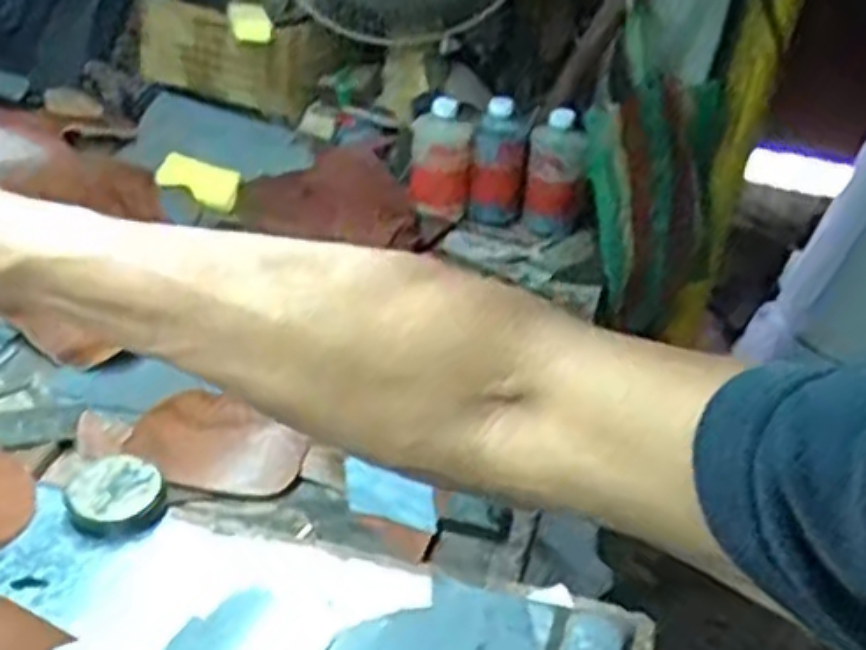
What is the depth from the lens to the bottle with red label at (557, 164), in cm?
131.0
